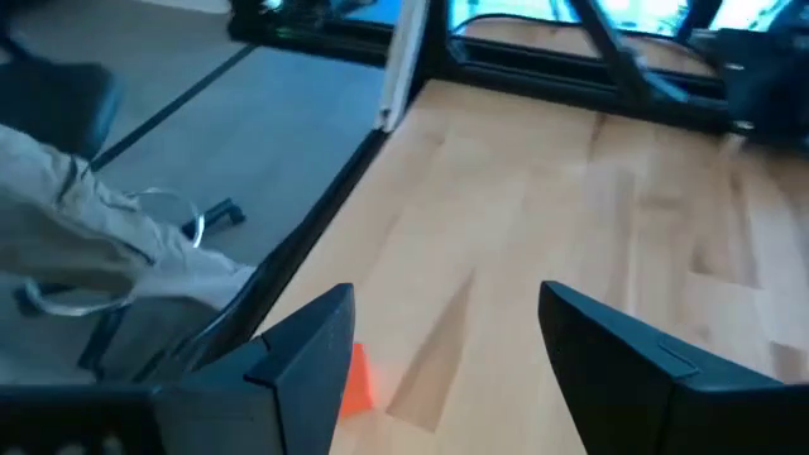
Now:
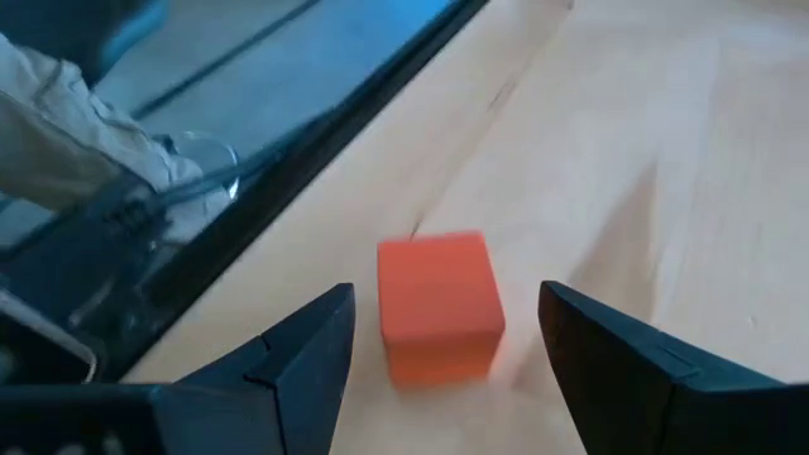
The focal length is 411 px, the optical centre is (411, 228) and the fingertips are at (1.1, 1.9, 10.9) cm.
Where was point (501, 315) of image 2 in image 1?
[365, 372]
